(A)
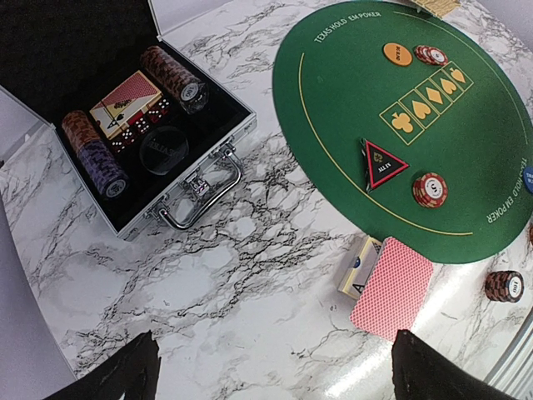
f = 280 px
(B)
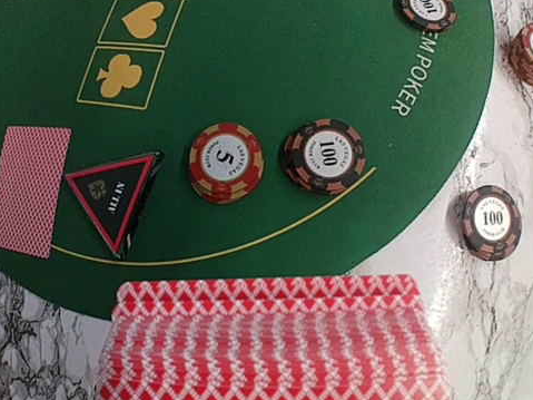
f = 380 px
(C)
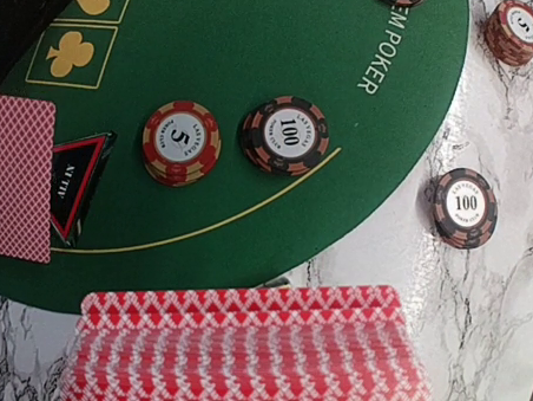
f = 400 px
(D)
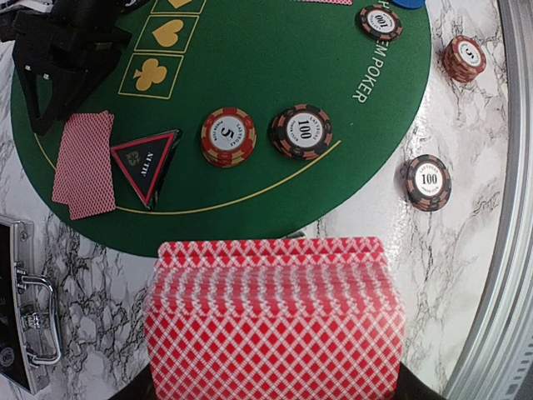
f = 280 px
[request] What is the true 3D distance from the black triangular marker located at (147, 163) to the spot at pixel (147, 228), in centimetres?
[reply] about 5.3cm
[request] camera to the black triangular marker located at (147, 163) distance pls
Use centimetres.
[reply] about 20.5cm
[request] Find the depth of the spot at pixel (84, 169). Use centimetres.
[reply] about 21.3cm
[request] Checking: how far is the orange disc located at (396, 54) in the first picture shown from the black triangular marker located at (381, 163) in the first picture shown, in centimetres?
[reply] about 21.3cm
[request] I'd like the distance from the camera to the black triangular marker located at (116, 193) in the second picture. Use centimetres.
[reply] about 21.0cm
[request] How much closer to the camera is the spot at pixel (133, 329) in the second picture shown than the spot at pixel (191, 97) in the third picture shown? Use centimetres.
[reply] 15.4cm
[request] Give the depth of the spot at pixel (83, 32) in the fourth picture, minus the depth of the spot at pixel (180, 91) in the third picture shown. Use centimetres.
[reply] -7.9cm
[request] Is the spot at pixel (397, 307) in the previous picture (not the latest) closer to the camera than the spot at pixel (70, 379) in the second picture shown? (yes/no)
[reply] yes
